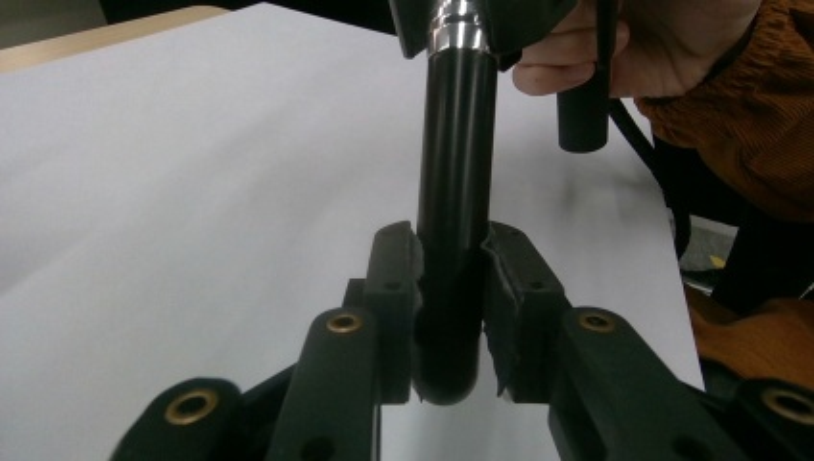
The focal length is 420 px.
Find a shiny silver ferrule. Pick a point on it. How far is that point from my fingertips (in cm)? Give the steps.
Where the fingertips would meet: pixel (443, 257), depth ~ 11.4 cm
Shiny silver ferrule: pixel (455, 31), depth ~ 8.4 cm
Ahead = object depth - fingertip depth = 8.4 - 11.4 = -3.0 cm
Right of the fingertips ~ 0.0 cm
Down from the fingertips ~ -4.8 cm
Total distance = sqrt(ahead**2 + right**2 + down**2) = sqrt((-3.0)**2 + 0.0**2 + (-4.8)**2) = 5.7 cm
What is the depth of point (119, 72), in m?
0.34
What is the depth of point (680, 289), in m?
0.23
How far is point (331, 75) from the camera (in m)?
0.40
